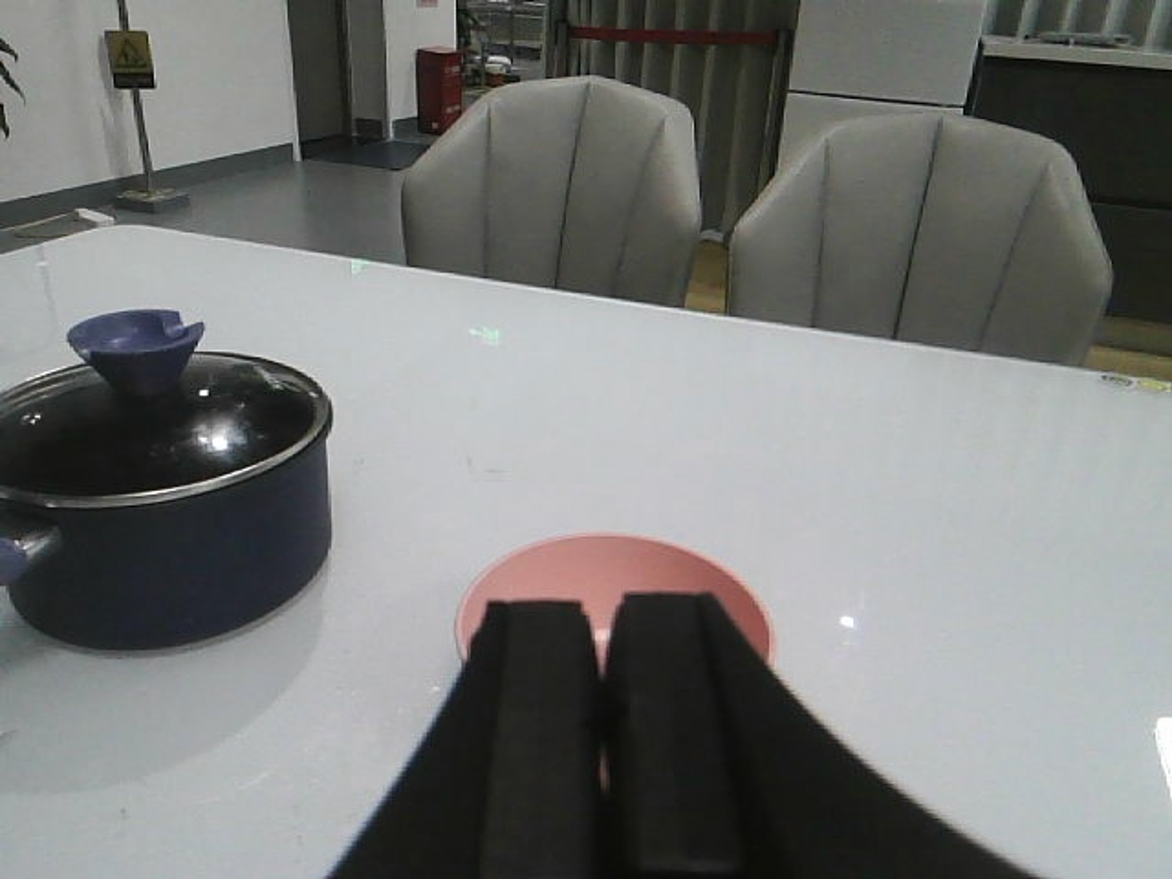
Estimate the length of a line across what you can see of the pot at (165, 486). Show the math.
Actual span ≈ 16.7 cm
Edges: (165, 312), (165, 645)
Span in pixels = 645 - 312 = 333 px
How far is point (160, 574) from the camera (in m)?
0.415
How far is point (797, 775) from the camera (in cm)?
7.2
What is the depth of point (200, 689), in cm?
41.8
